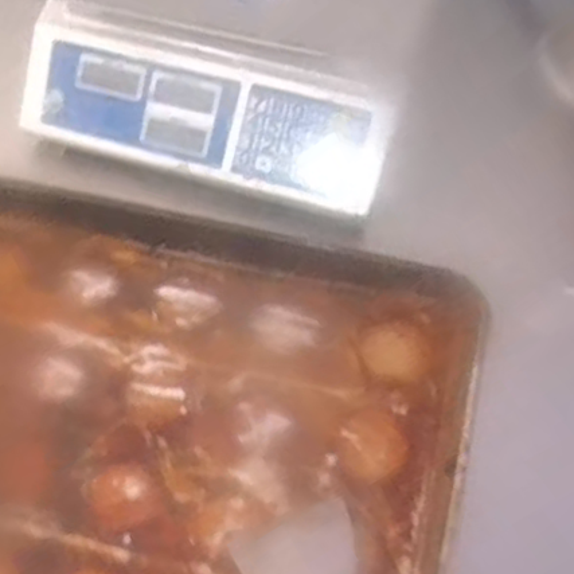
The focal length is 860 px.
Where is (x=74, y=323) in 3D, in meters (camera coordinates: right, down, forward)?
(-0.190, 0.032, 0.754)

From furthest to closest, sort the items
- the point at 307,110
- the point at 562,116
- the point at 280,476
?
the point at 562,116, the point at 307,110, the point at 280,476

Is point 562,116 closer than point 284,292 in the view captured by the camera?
No

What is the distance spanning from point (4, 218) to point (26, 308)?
97 mm

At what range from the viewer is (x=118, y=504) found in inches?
27.13

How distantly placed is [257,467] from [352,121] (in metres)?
0.310

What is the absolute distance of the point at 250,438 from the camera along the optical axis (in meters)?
0.724

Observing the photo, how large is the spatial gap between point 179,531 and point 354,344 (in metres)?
0.225

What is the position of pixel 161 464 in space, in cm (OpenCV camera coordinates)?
(-10.5, 15.0, 71.0)

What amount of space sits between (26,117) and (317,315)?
1.087 feet

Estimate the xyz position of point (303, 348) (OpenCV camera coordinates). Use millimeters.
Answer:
(13, 56, 767)

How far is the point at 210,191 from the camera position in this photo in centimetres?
81.9

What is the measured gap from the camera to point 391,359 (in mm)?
769

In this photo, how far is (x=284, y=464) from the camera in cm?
71.3

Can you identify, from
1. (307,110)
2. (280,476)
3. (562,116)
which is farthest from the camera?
(562,116)

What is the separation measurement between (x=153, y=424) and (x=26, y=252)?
20.7cm

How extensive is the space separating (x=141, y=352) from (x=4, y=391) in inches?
4.93

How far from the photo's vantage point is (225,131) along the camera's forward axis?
2.613 ft

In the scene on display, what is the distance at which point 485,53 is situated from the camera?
914 mm

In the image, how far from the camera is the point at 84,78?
0.800 m

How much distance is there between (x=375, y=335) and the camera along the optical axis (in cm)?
78.3
